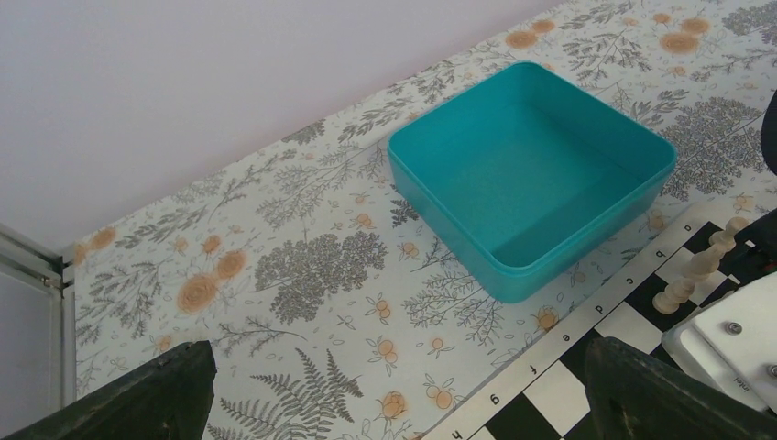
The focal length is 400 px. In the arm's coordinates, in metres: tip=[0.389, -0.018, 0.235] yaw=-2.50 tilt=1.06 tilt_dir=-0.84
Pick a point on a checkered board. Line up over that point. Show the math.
Checkered board: at (530, 405)
Going straight down, the gripper lands: below the picture
Error right in the picture: about 0.059 m
Error up in the picture: about 0.029 m
Picture right, in the arm's axes = (cos(yaw), sin(yaw)) = (cos(-2.50), sin(-2.50)) = (-0.801, -0.598)
Picture up, in the arm's axes = (-sin(yaw), cos(yaw)) = (0.598, -0.801)
Move = error right * picture right + error up * picture up = 0.059 * (-0.801, -0.598) + 0.029 * (0.598, -0.801) = (-0.030, -0.059) m
Target = tip + move = (0.389, -0.018) + (-0.030, -0.059) = (0.359, -0.077) m
Distance to move = sqrt((-0.030)^2 + (-0.059)^2) = 0.066 m
Lined up before moving (within 0.02 m)? 0.066 >= 0.02, so no
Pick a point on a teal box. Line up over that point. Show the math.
Teal box: at (530, 170)
Going straight down, the gripper lands: below the picture
Error right in the picture: about 0.100 m
Error up in the picture: about 0.245 m
Picture right, in the arm's axes = (cos(yaw), sin(yaw)) = (cos(-2.50), sin(-2.50)) = (-0.801, -0.598)
Picture up, in the arm's axes = (-sin(yaw), cos(yaw)) = (0.598, -0.801)
Move = error right * picture right + error up * picture up = 0.100 * (-0.801, -0.598) + 0.245 * (0.598, -0.801) = (0.066, -0.256) m
Target = tip + move = (0.389, -0.018) + (0.066, -0.256) = (0.455, -0.274) m
Distance to move = sqrt(0.066^2 + (-0.256)^2) = 0.264 m
Lined up before moving (within 0.02 m)? 0.264 >= 0.02, so no
